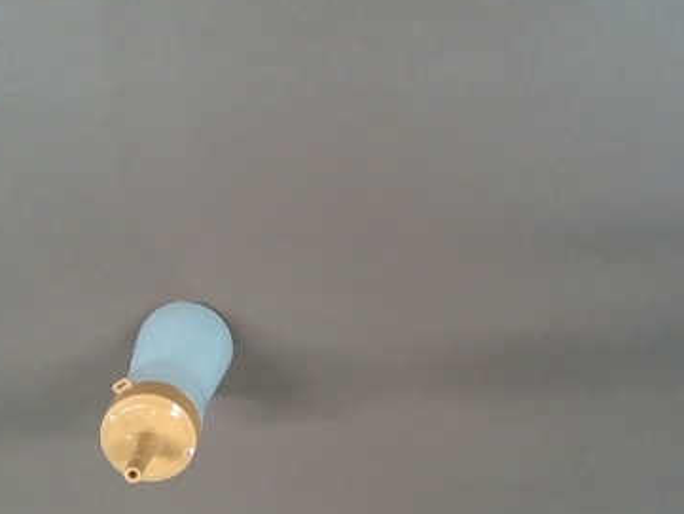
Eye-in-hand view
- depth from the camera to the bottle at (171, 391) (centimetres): 39.4
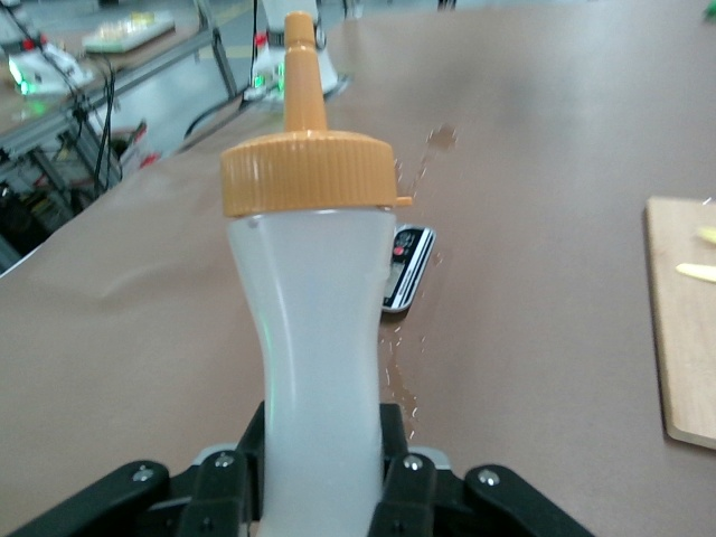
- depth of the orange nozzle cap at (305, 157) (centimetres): 9.3
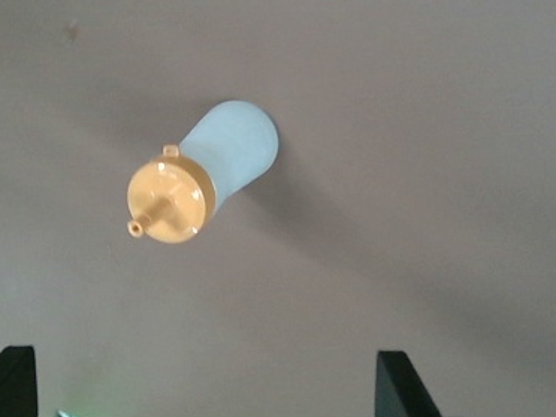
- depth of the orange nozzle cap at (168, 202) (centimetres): 35.2
